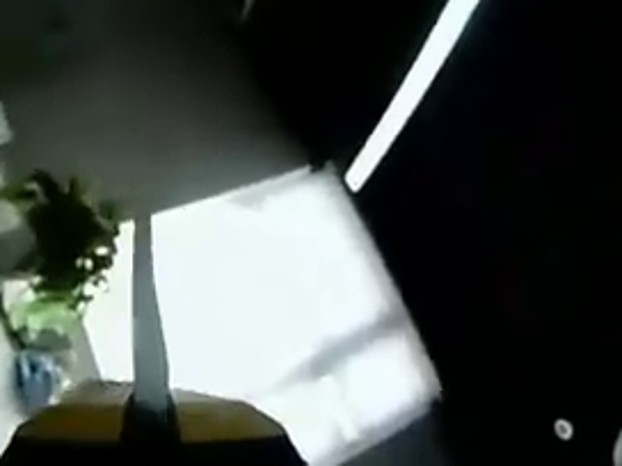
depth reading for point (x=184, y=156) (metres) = 2.94
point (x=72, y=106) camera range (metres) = 2.76
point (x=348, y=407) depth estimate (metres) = 2.76
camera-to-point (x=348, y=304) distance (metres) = 3.02
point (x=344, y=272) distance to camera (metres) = 3.10
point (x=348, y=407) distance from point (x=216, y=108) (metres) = 2.11
